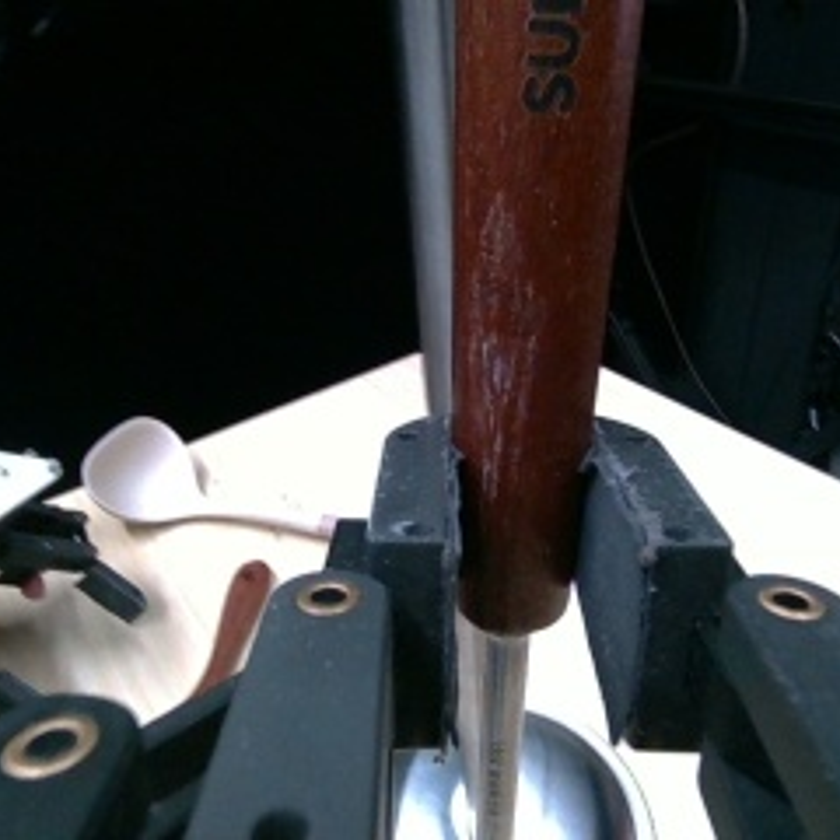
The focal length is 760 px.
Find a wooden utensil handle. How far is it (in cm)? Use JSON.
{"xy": [547, 50], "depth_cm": 6.8}
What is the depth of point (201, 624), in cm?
45.7
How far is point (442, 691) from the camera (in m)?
0.08
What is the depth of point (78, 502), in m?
0.56
